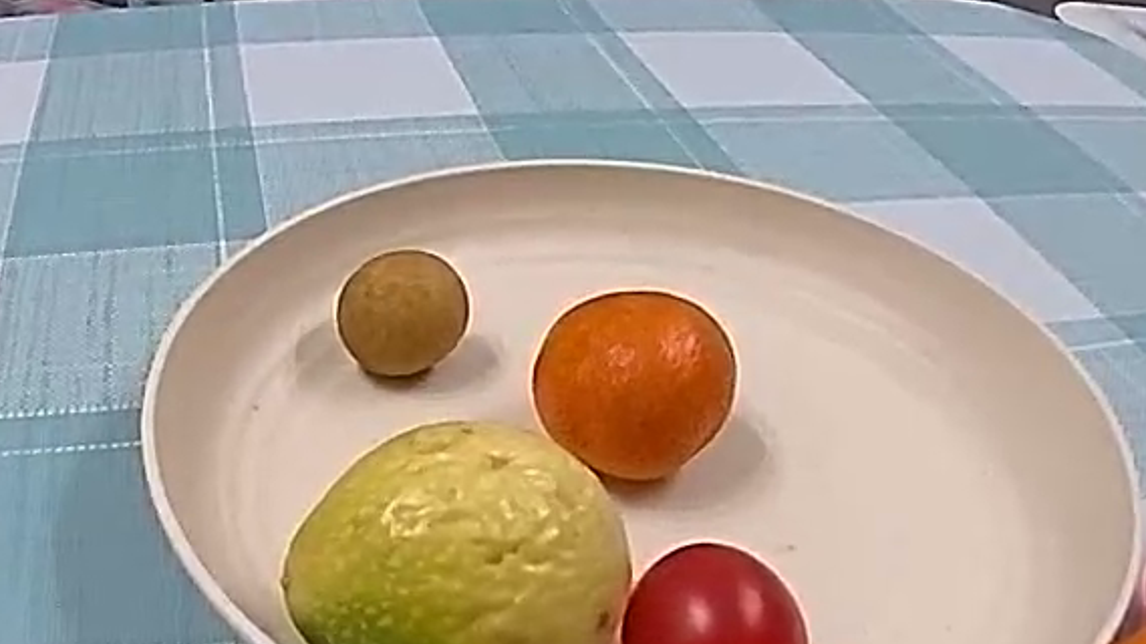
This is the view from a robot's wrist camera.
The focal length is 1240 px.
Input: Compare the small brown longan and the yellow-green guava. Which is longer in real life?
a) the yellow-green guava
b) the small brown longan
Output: a
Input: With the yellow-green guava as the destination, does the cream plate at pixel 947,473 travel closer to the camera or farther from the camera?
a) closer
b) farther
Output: a
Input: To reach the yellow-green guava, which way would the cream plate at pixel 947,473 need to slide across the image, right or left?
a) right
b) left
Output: b
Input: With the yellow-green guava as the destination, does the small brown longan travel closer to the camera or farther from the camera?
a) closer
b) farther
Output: a
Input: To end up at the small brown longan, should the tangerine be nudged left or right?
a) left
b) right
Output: a
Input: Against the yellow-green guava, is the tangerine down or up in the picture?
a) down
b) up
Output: b
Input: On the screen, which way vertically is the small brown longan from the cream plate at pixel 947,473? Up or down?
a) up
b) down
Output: a
